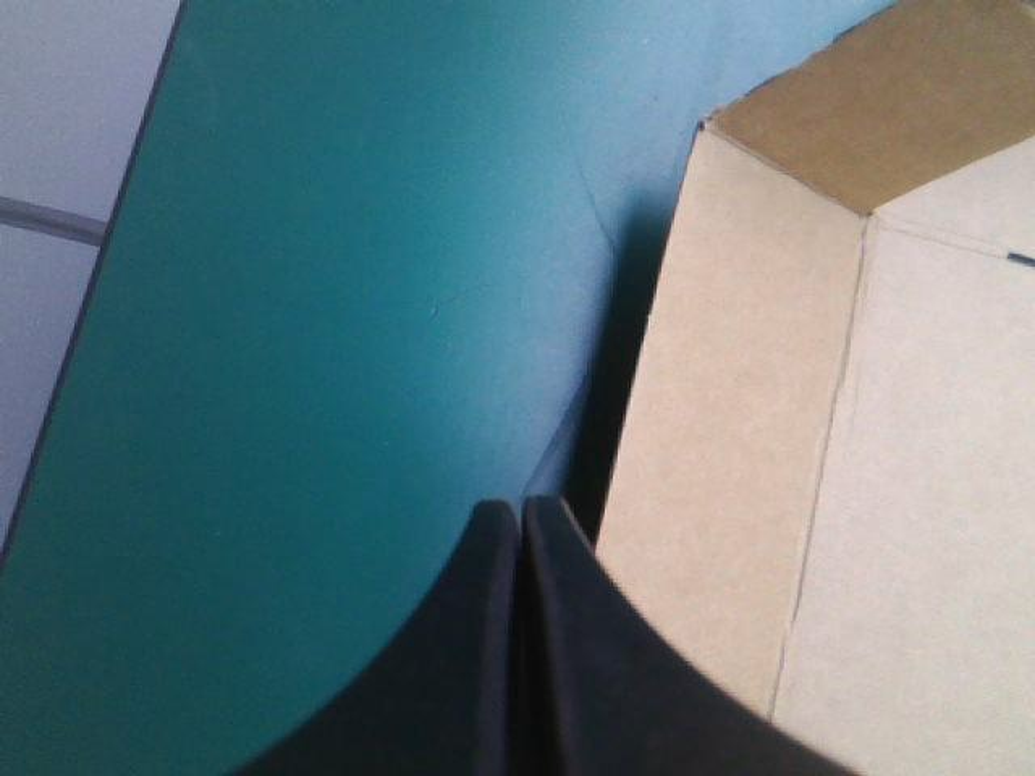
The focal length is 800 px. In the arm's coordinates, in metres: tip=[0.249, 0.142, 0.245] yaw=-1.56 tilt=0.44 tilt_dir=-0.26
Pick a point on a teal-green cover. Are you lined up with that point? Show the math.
Teal-green cover: at (382, 201)
Where the gripper would land: (457, 466)
Gap right in the picture ≈ -0.025 m
Gap up in the picture ≈ 0.097 m
Picture right, in the arm's axes = (cos(yaw), sin(yaw)) = (cos(-1.56), sin(-1.56)) = (0.011, -1.000)
Picture up, in the arm's axes = (-sin(yaw), cos(yaw)) = (1.000, 0.011)
Move = gap right × picture right + gap up × picture up = -0.025 × (0.011, -1.000) + 0.097 × (1.000, 0.011) = (0.097, 0.026) m
Target = tip + move = (0.249, 0.142) + (0.097, 0.026) = (0.346, 0.168) m
Distance to move = √(0.097² + 0.026²) = 0.100 m
Lined up (within 0.02 m)? 0.100 ≥ 0.02, so no
